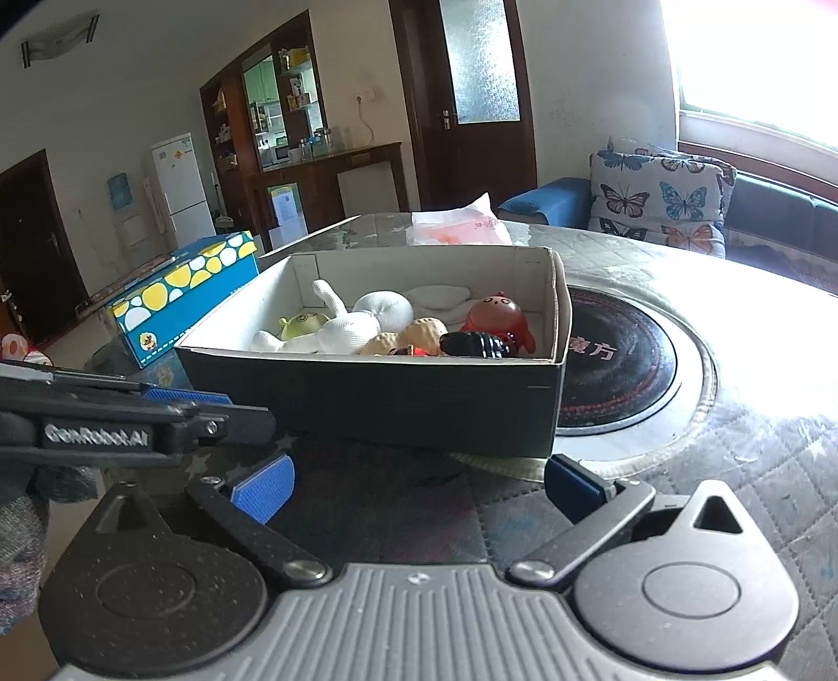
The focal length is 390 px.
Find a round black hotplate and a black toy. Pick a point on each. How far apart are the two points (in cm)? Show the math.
Round black hotplate: at (618, 361), depth ≈ 30.0 cm
Black toy: at (480, 346), depth ≈ 23.4 cm
Gap across the image ≈ 13.2 cm
Depth gap = 30.0 - 23.4 = 6.6 cm
Straight-line distance = sqrt(gap across the image^2 + depth gap^2) = sqrt(13.2^2 + 6.6^2) = 14.8 cm
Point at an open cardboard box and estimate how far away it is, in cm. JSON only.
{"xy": [377, 398], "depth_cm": 21.6}
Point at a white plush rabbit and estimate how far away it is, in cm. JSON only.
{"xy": [362, 319], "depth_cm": 29.8}
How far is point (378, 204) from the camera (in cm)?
273.8
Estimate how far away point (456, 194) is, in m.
2.497
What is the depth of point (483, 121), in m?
2.129
